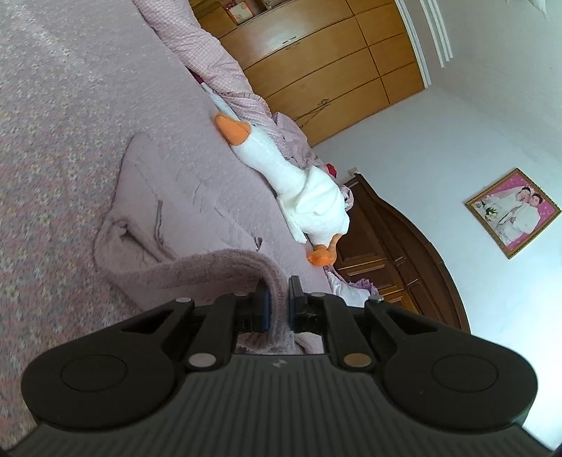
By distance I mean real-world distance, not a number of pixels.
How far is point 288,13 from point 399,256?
8.119ft

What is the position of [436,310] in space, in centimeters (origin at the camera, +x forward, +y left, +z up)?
(130.4, -92.1, -52.1)

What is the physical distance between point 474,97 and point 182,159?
3.012 meters

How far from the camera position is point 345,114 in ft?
9.625

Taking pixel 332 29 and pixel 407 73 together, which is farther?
pixel 407 73

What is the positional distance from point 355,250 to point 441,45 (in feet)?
8.210

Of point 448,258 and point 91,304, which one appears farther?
point 448,258

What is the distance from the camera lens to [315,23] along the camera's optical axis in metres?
2.156

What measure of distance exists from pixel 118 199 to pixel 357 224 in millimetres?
1853

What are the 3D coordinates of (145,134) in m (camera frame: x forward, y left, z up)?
(0.337, 0.198, 0.127)

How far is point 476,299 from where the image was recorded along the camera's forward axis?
1.239 metres

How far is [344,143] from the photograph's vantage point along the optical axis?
9.488 feet

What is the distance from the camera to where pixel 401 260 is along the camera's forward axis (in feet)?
5.433

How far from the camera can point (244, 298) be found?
4.19 inches

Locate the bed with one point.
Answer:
(52, 105)

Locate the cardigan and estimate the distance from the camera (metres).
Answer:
(182, 210), 0.369 metres

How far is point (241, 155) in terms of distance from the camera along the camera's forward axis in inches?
32.97

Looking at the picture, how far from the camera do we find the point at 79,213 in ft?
0.645
